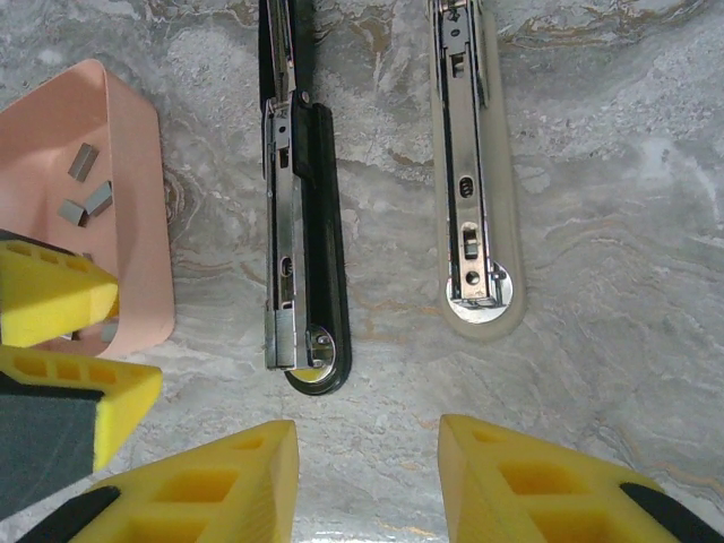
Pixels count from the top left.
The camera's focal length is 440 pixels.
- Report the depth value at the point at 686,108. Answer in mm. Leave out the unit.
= 175
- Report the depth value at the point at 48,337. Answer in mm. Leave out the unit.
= 223
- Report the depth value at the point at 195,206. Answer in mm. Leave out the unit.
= 273
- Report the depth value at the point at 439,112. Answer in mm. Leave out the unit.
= 205
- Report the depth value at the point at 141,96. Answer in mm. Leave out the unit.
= 296
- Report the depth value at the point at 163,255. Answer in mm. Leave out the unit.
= 270
